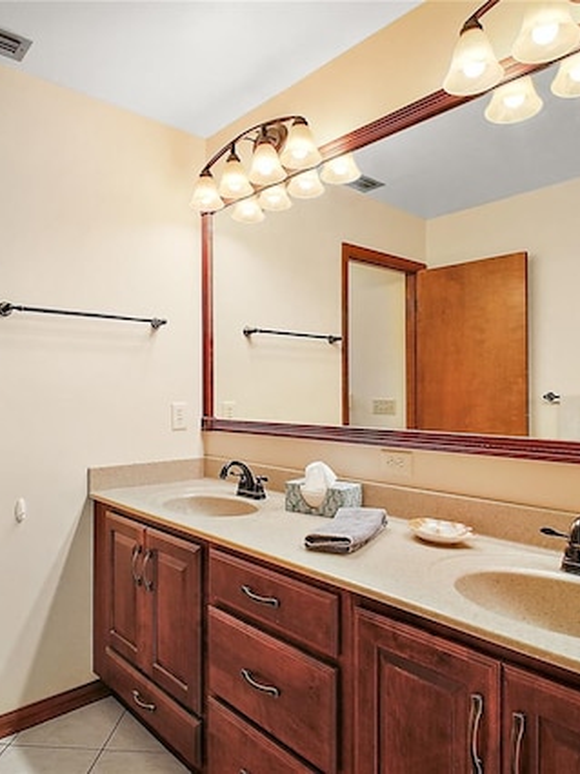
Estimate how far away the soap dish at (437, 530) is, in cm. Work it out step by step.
Opposite edges: (410, 528), (472, 536)
Actual size ≈ 17.1 cm
Apparent size = √((472 − 410)² + (536 − 528)²) = 63 px
Focal length ≈ 530 px
Depth = focal length × actual size / apparent size = 530 × 17.1 / 63 = 143.9 cm
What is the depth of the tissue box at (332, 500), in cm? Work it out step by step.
Opposite edges: (284, 498), (363, 500)
Actual size ≈ 26.3 cm
Apparent size = √((363 − 284)² + (500 − 498)²) = 79 px
Depth = focal length × actual size / apparent size = 530 × 26.3 / 79 = 176.4 cm
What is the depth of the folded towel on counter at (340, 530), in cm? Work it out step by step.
Opposite edges: (304, 545), (386, 512)
Actual size ≈ 23.8 cm
Apparent size = √((386 − 304)² + (545 − 512)²) = 88 px
Depth = focal length × actual size / apparent size = 530 × 23.8 / 88 = 143.3 cm
